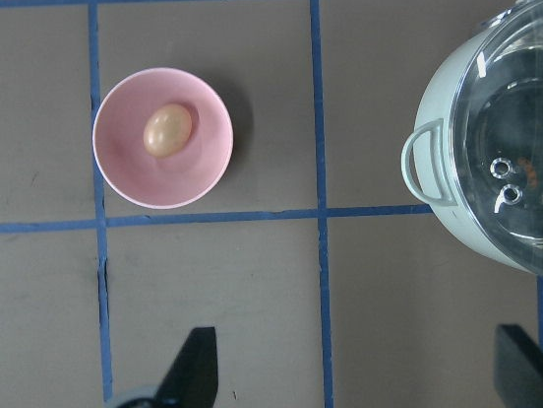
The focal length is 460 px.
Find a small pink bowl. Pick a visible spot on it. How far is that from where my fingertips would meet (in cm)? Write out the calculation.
Where the fingertips would meet: at (352, 336), depth ≈ 16.0 cm
Small pink bowl: at (171, 181), depth ≈ 49.4 cm
Forward = object depth - fingertip depth = 49.4 - 16.0 = 33.4 cm
Right of the fingertips ≈ -17.2 cm
Down from the fingertips ≈ -4.6 cm
Distance = √(forward² + right² + down²) = √(33.4² + (-17.2)² + (-4.6)²) = 37.8 cm
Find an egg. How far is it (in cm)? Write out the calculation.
Pixel: (169, 126)
Edges: (167, 104), (167, 156)
Apparent size = 156 - 104 = 52 px
Physical size ≈ 5.5 cm
Depth = focal length × physical size / apparent size = 460 × 5.5 / 52 = 48.7 cm
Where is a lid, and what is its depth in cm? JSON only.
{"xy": [541, 127], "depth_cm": 39.4}
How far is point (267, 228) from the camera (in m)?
0.50
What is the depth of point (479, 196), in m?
0.37
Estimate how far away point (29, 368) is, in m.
0.51
